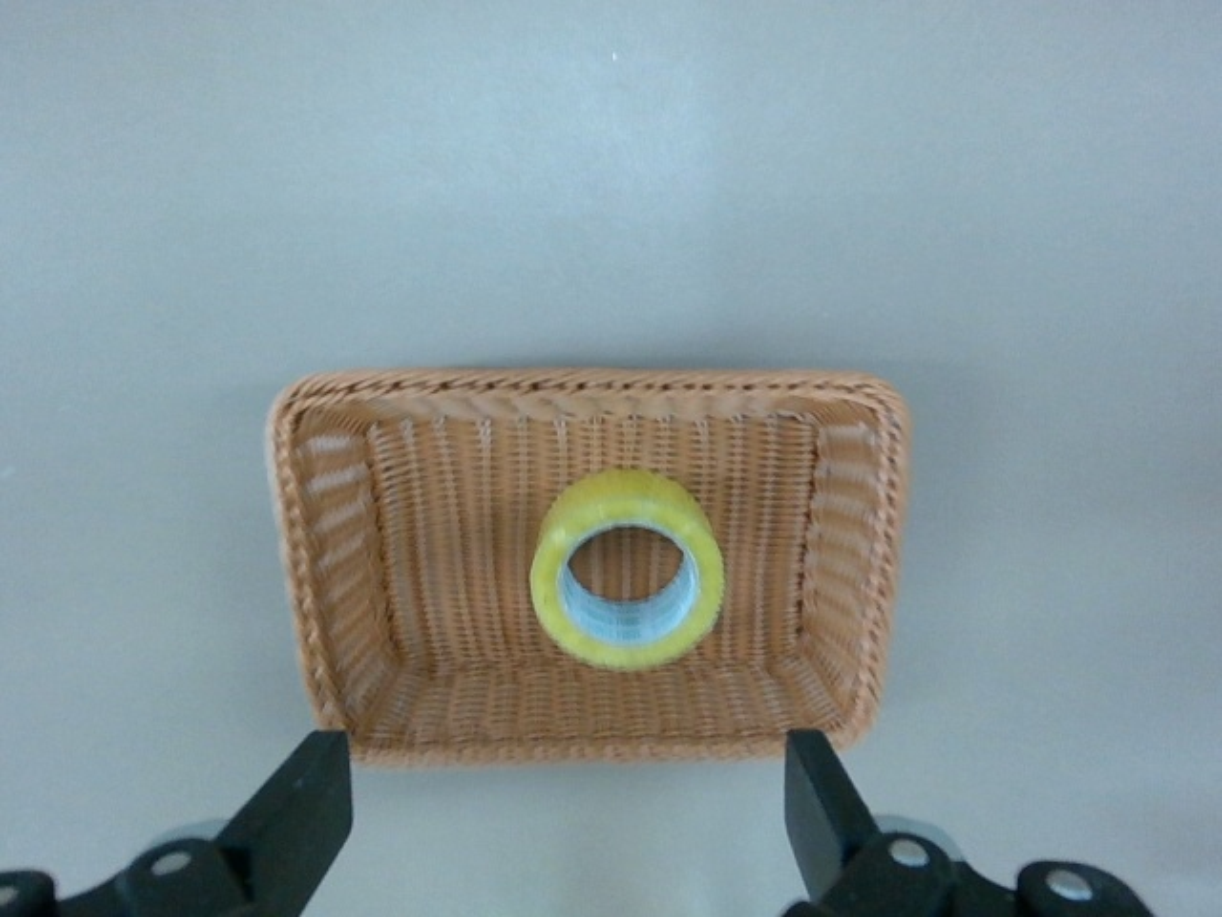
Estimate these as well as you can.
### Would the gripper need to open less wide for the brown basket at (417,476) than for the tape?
No

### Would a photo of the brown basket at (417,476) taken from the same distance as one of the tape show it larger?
Yes

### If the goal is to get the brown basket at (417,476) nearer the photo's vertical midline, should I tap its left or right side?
Left

